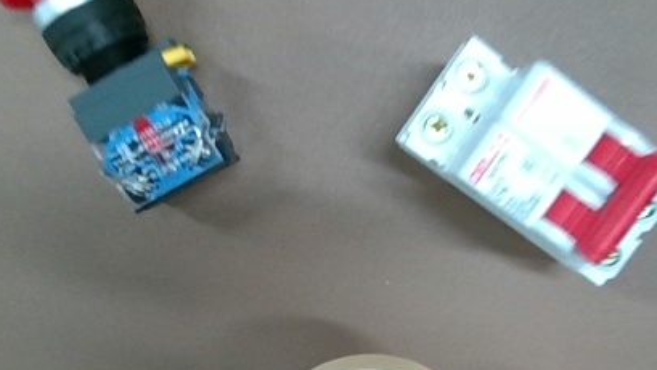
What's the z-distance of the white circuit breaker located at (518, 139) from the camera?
The distance between the lens and the white circuit breaker located at (518, 139) is 15.6 cm.
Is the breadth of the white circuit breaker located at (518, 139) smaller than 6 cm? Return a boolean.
true
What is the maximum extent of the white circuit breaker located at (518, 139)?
The estimate for the length of the white circuit breaker located at (518, 139) is 7.3 cm.
